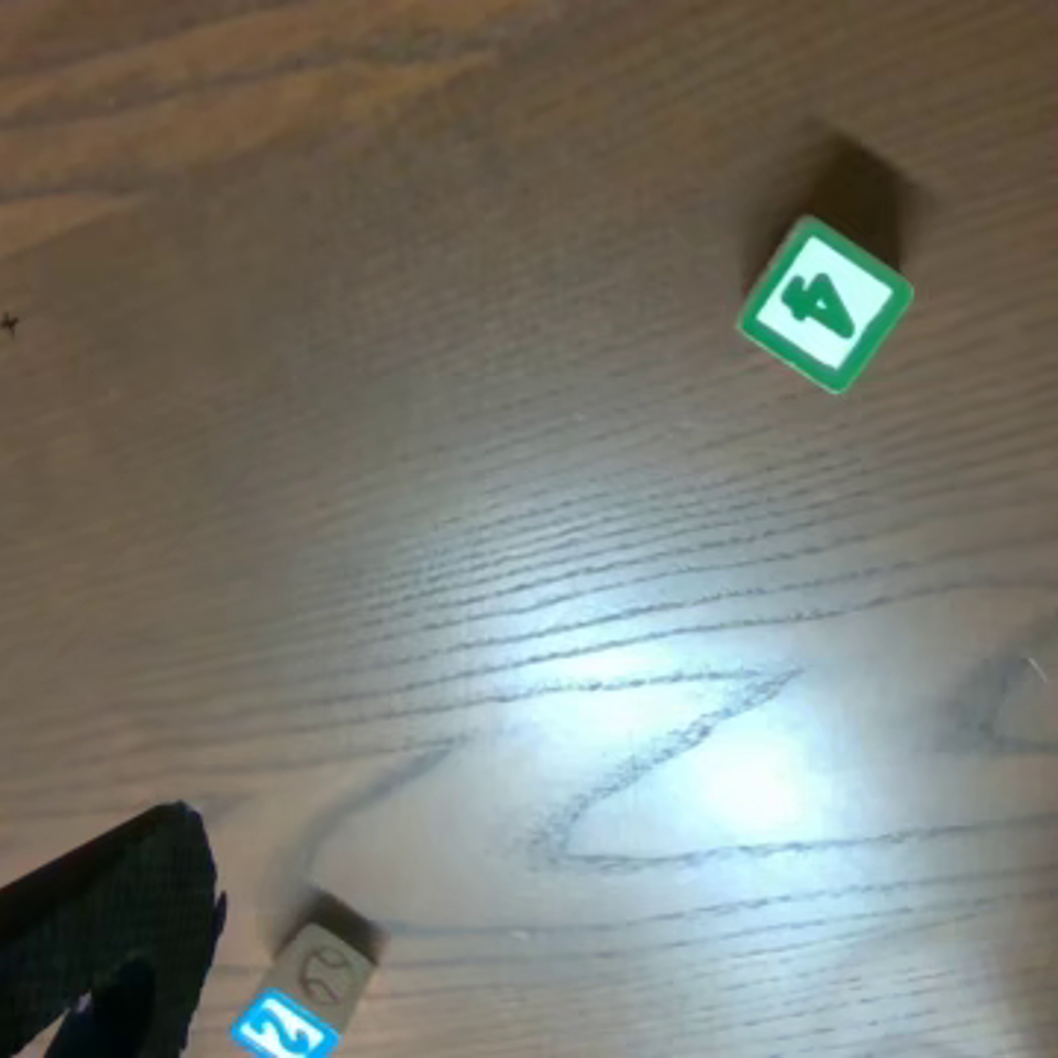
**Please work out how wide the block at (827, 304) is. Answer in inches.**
I'd say 1.2 inches.

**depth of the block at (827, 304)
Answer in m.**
Looks like 0.213 meters.

